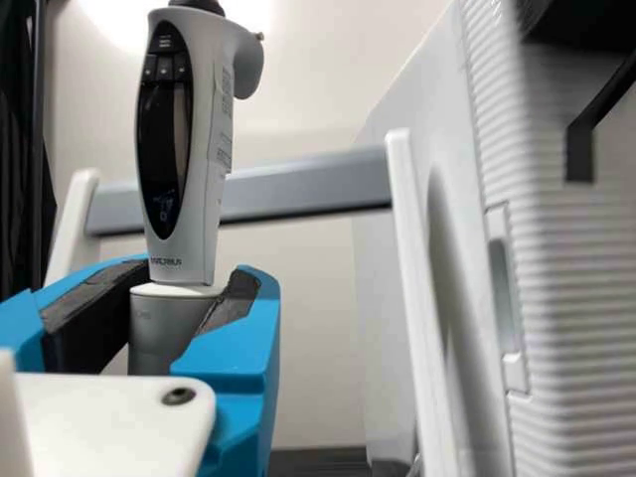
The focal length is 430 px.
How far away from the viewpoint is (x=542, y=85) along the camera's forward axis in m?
0.25

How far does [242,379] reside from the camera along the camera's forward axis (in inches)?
2.88

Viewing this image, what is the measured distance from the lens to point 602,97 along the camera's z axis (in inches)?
9.23

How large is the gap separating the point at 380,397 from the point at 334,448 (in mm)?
257

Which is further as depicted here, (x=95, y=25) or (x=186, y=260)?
(x=95, y=25)

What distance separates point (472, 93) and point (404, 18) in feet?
2.58

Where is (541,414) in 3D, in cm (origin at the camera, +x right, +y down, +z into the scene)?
(12.1, 9.5, 23.8)

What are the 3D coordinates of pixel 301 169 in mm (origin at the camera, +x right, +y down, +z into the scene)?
(-13, -56, 345)

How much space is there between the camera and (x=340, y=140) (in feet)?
3.18

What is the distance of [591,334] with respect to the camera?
0.23m

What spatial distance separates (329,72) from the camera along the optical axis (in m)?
0.99

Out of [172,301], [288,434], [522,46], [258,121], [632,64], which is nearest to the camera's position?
[172,301]

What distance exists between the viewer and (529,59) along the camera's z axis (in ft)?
0.82

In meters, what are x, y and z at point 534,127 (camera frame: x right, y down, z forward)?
(0.123, -0.063, 0.248)

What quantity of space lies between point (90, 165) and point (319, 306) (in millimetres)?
670

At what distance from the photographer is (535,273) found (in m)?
0.24

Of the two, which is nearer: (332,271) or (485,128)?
(485,128)

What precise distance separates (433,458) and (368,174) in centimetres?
19.7

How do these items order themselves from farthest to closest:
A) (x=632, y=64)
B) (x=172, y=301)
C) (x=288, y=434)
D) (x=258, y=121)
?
(x=258, y=121) > (x=288, y=434) > (x=632, y=64) > (x=172, y=301)

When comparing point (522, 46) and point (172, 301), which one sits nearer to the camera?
point (172, 301)

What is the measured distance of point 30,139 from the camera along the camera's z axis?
1.12 meters

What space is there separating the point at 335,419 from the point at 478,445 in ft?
1.91

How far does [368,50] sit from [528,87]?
805mm
